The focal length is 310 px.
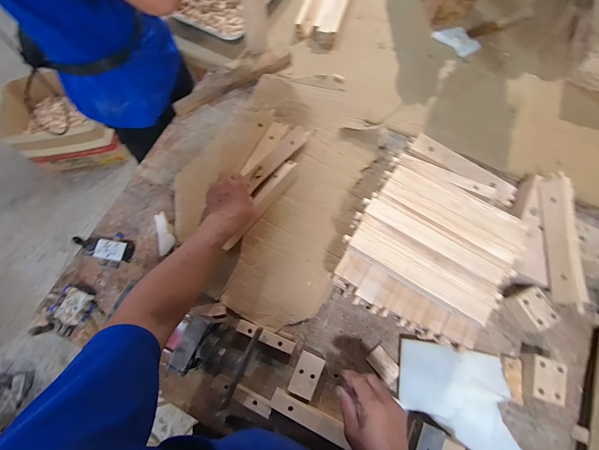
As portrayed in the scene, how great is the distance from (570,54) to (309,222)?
855 mm

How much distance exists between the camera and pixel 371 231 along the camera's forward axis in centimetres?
55.0

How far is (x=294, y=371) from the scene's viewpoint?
1.998 ft

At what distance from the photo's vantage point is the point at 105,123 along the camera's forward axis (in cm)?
83.0

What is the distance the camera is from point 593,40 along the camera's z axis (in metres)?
0.767

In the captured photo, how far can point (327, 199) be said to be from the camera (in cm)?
73.0

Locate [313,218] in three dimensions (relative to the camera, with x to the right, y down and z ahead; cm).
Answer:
(3.3, -1.5, 72.6)

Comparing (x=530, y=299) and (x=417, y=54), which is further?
(x=417, y=54)

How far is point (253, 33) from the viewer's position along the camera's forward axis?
2.677 feet

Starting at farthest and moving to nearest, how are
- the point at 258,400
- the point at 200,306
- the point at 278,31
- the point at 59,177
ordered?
the point at 59,177, the point at 278,31, the point at 200,306, the point at 258,400

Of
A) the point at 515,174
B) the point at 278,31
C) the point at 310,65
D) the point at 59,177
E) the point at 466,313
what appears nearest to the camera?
the point at 466,313

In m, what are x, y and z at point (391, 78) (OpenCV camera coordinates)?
(0.247, -0.395, 0.836)

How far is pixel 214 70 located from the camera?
88.6cm

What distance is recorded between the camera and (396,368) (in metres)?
0.616

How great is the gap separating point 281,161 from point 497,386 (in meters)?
0.632

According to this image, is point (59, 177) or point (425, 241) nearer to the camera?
point (425, 241)

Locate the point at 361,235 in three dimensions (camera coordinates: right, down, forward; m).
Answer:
(0.110, 0.018, 0.550)

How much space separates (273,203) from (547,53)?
2.809 feet

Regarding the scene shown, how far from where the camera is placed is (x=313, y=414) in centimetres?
56.6

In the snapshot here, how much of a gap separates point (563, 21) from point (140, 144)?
1263 millimetres

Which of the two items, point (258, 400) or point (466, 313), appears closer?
point (466, 313)

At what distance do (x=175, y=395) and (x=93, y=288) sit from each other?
0.995 feet

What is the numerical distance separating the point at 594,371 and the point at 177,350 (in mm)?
1585
